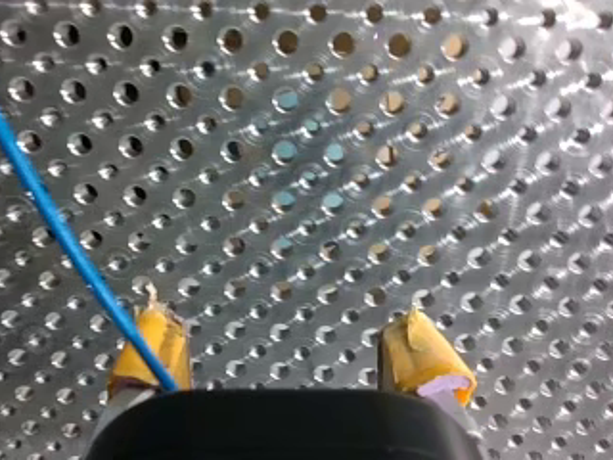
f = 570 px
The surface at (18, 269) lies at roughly 24.4 cm from the camera.
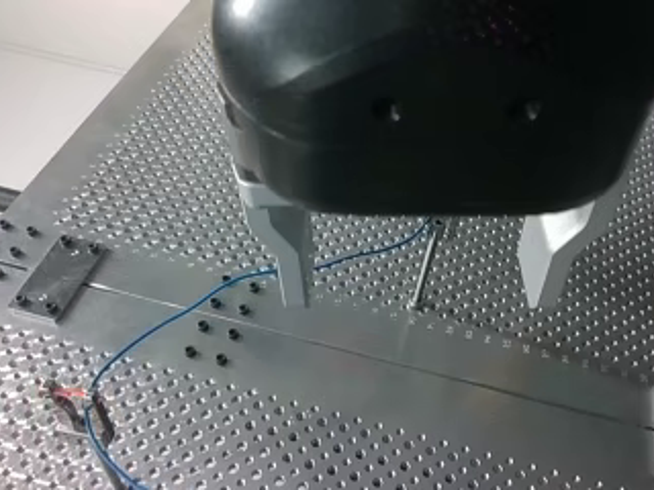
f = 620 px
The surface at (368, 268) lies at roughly 67.8 cm from the camera.
